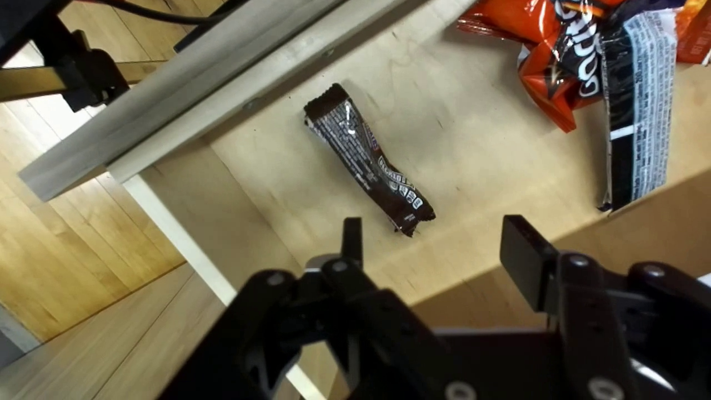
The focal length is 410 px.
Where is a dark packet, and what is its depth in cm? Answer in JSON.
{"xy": [334, 118], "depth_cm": 24.1}
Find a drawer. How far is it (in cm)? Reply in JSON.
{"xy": [248, 192], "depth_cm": 32.8}
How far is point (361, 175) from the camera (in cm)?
25.3
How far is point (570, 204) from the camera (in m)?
0.315
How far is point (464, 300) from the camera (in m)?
0.353
